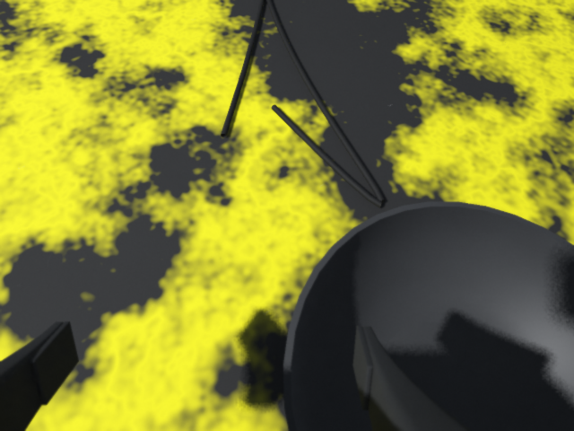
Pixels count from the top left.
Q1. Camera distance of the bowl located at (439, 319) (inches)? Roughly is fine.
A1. approx. 8in

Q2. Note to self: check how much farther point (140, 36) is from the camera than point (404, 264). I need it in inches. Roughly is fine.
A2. approx. 4in

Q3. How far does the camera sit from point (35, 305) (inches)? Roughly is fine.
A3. approx. 8in

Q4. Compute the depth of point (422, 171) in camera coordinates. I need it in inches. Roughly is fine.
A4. approx. 11in

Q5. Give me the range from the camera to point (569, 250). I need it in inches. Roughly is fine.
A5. approx. 7in

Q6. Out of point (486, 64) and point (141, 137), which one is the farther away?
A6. point (486, 64)

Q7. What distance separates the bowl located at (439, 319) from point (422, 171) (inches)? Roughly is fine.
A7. approx. 4in

